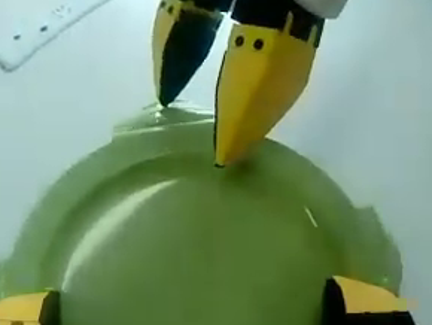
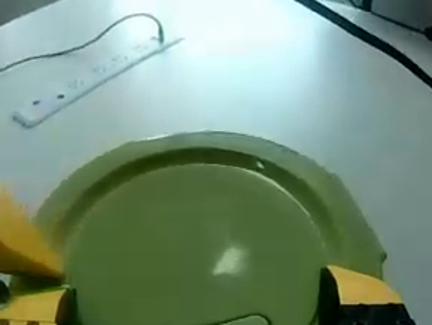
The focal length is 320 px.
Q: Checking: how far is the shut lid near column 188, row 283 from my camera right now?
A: ~12.3 centimeters
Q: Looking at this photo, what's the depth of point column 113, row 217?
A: ~14.7 centimeters
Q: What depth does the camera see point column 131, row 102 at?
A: ~34.7 centimeters
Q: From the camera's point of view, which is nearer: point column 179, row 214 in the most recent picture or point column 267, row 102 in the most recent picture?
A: Point column 179, row 214 in the most recent picture
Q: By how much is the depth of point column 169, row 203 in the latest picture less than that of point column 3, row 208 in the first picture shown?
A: 4.1 centimeters
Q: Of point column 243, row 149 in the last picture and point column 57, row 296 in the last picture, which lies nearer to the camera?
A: Point column 57, row 296 in the last picture
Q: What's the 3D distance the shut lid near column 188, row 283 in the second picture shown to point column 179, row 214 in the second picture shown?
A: ~3.7 centimeters
